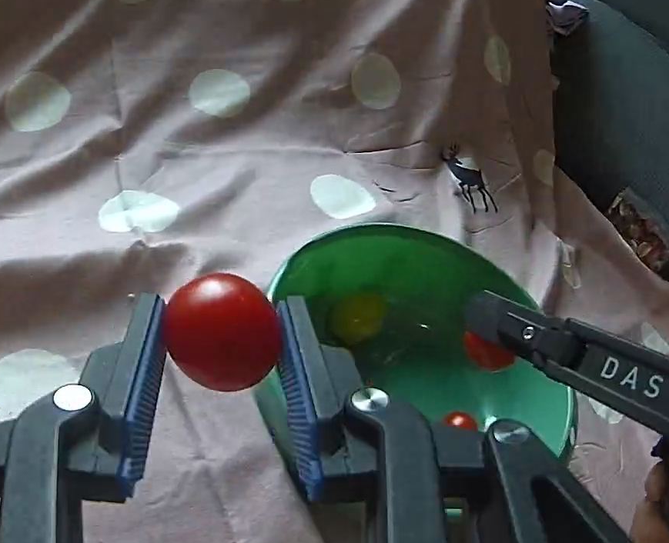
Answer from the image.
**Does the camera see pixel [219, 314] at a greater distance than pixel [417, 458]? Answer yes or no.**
Yes

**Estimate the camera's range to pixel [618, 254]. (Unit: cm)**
58.6 cm

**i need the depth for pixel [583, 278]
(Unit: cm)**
55.2 cm

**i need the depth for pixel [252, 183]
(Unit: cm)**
42.6 cm

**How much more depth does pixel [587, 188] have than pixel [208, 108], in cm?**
18.4 cm

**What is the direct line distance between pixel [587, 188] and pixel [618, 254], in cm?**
11.3 cm

